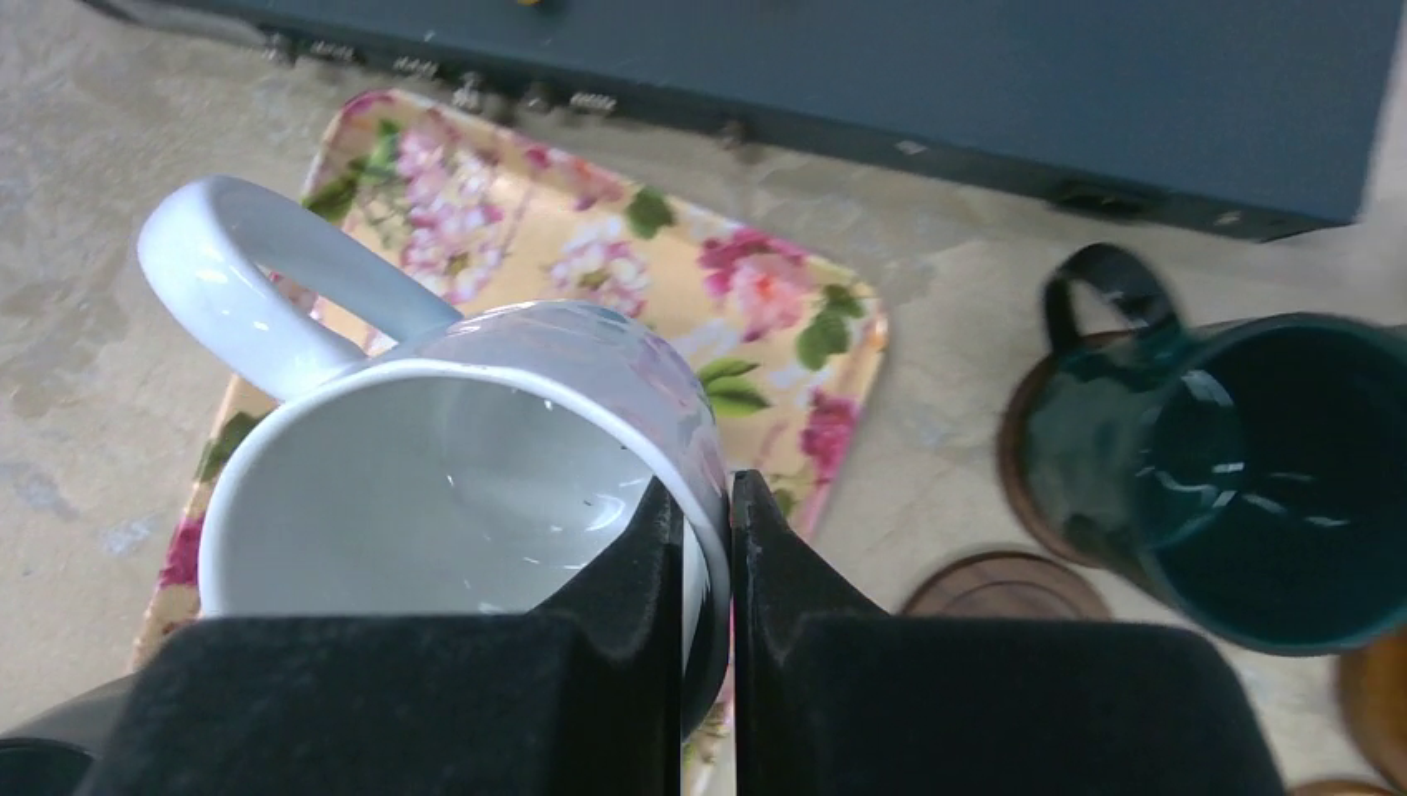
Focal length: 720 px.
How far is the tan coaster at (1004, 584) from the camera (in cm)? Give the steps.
Actual size ~ 6.3 cm
Edge pixels: (925, 583), (1091, 586)
Apparent size = sqrt((1091 - 925)**2 + (586 - 583)**2) = 166 px
Distance from the camera = focal length * actual size / apparent size = 720 * 6.3 / 166 = 27.3 cm
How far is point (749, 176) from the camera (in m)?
0.269
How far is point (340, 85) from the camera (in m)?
0.268
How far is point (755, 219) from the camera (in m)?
0.269
